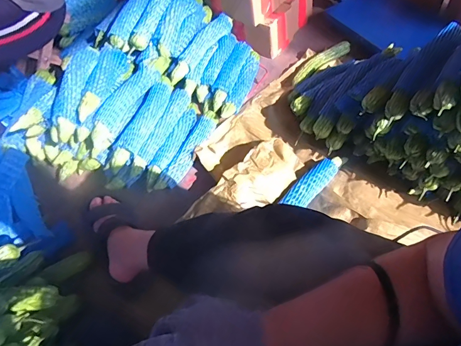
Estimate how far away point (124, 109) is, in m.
0.92
